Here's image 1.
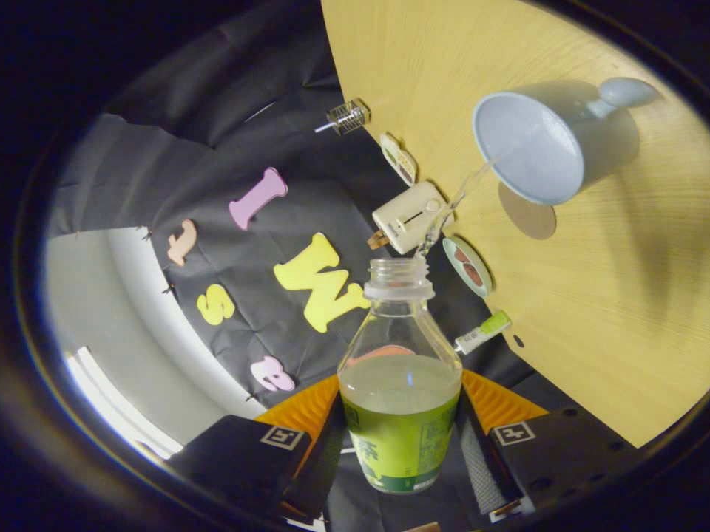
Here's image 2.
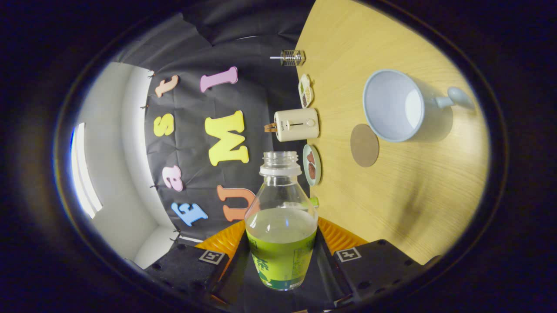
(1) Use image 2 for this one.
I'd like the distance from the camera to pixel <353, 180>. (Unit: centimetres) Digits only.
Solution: 36.5
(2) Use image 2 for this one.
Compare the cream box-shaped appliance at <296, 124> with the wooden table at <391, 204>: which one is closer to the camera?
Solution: wooden table
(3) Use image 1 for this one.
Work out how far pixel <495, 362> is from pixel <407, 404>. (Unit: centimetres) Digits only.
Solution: 97.7
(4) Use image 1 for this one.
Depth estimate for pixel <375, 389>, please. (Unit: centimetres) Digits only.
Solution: 8.9
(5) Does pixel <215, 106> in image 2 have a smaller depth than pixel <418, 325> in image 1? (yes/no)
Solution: no
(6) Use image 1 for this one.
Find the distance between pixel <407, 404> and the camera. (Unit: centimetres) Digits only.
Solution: 8.4
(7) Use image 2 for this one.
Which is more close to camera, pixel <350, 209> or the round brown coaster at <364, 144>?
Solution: round brown coaster at <364, 144>
